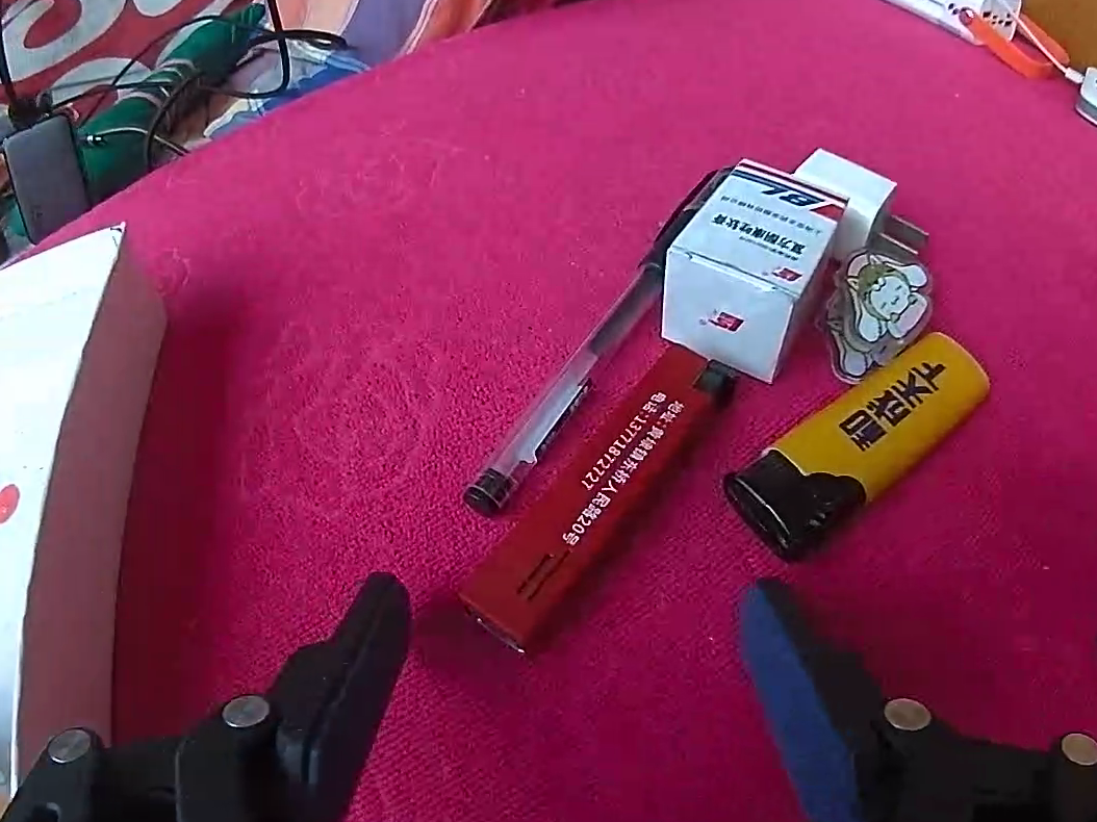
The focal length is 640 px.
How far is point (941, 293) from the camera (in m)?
0.172
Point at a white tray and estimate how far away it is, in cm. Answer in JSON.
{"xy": [72, 504], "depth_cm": 10.8}
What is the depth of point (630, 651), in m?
0.120
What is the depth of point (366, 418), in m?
0.153
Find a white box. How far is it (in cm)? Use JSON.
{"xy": [754, 270], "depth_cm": 13.5}
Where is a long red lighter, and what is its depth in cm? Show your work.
Position in the image: (603, 498)
Opposite edges: (566, 465), (634, 524)
Apparent size = √((634 − 566)² + (524 − 465)²) = 90 px
Real size ≈ 1.8 cm
Distance = focal length × real size ÷ apparent size = 640 × 1.8 ÷ 90 = 12.8 cm
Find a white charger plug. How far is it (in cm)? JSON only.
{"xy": [852, 191], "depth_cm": 16.2}
